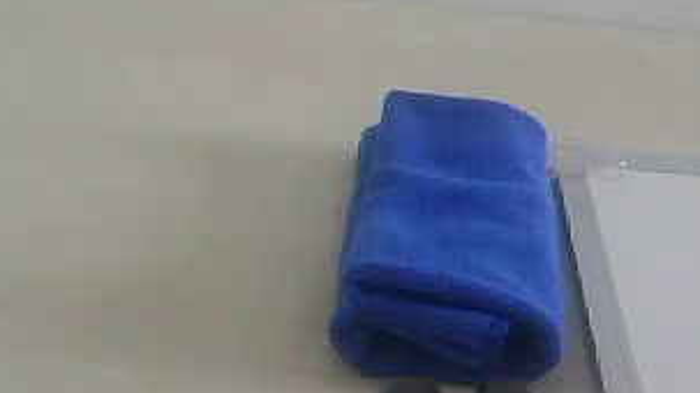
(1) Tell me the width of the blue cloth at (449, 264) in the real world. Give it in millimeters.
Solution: That'd be about 83 mm.
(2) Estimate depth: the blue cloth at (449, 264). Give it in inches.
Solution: That's 15.5 in.
